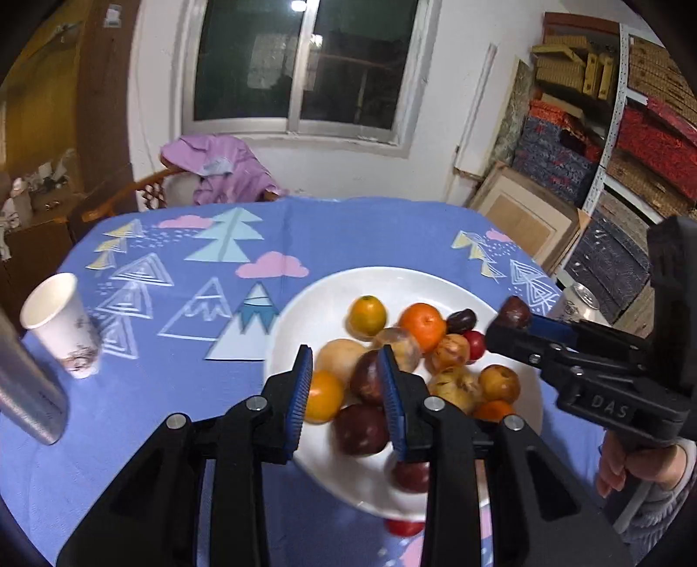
In this picture, how far from the camera is the point at <300, 474>?

157mm

Please determine whether the purple cloth at <218, 169> is closer to the camera than the white plate at <314, 305>. True or false?

false

Need depth of the dark red fruit at <410, 476> from the camera.

133mm

Looking at this photo, what's the depth of the point at <507, 152>?

1242mm

depth of the point at <420, 327> relative to the point at <201, 466>, how much more

168mm

Is the distance from the camera to the point at <189, 258> smaller than the distance from the camera to the point at <428, 308>? True or false?

false

Tell me how far into the scene the point at <390, 242> sits, measured from the camera.

413mm

